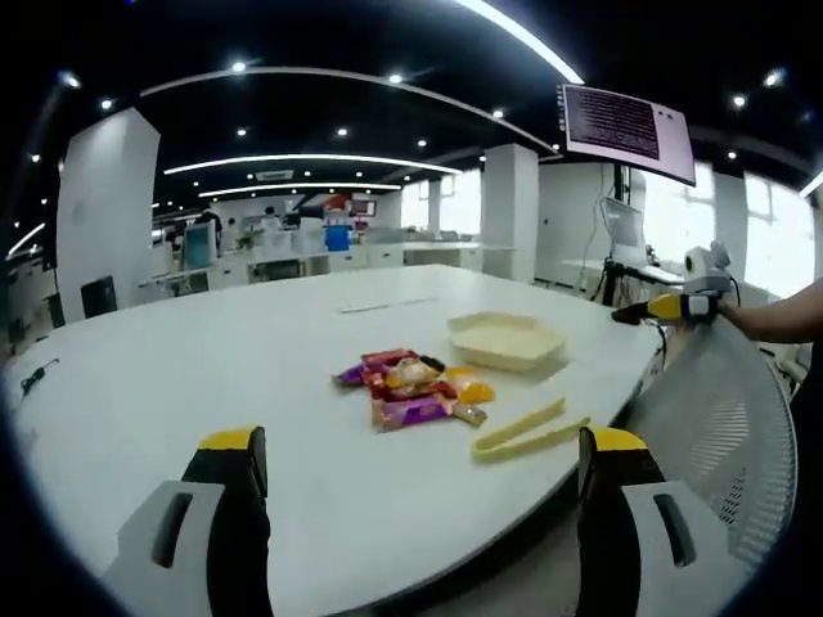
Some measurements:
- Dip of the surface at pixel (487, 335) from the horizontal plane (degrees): 4
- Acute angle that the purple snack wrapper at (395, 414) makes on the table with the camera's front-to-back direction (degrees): 77
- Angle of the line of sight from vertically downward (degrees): 73
